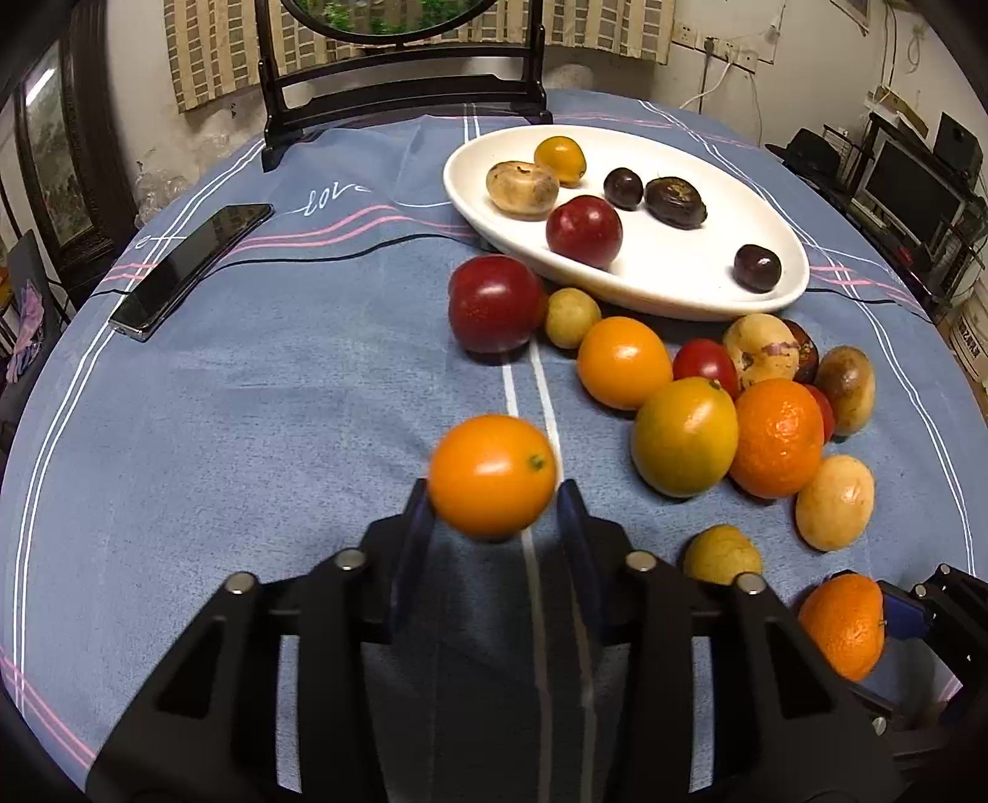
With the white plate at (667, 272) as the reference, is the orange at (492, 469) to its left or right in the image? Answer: left
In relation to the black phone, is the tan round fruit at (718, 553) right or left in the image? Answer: right
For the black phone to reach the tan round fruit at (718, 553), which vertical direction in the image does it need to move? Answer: down
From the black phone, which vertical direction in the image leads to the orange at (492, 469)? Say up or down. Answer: down
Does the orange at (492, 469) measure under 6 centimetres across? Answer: Yes
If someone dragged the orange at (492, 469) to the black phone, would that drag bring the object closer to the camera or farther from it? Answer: farther
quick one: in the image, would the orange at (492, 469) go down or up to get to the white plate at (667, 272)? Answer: up
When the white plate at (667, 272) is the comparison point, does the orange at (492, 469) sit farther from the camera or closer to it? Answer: closer
